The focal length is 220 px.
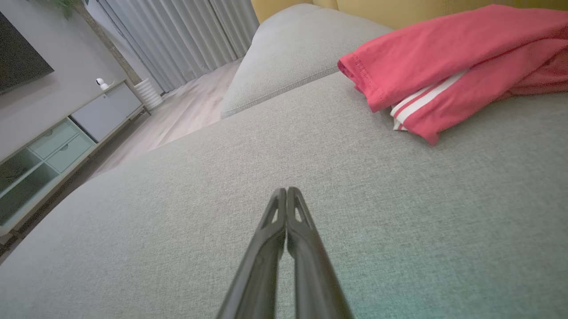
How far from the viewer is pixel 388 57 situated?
229 millimetres

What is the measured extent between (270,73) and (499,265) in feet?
2.065

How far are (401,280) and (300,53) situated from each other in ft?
2.119

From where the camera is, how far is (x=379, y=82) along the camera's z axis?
226 mm

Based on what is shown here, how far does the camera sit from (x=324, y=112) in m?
0.275

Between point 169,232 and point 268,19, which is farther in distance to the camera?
point 268,19

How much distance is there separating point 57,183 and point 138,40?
8.533 ft

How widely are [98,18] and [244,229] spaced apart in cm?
412.0

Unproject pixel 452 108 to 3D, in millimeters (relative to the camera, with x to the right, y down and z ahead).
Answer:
(135, -55, 172)

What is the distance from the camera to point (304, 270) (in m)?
0.063

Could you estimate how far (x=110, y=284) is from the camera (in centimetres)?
21.5

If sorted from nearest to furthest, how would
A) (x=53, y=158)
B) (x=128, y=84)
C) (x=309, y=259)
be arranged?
1. (x=309, y=259)
2. (x=53, y=158)
3. (x=128, y=84)

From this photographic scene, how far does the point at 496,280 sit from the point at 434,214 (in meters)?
0.046

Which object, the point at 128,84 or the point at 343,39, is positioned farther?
the point at 128,84

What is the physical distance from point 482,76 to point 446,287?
0.172 meters

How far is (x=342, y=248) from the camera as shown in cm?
15.2

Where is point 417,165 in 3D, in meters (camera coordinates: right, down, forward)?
(0.105, -0.009, 0.171)

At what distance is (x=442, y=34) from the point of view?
199mm

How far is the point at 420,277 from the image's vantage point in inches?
4.94

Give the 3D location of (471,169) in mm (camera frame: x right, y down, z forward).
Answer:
(135, -6, 154)

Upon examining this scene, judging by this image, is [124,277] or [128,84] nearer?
[124,277]

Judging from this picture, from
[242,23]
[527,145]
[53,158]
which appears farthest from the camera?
[242,23]

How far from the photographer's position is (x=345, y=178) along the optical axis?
0.189 meters
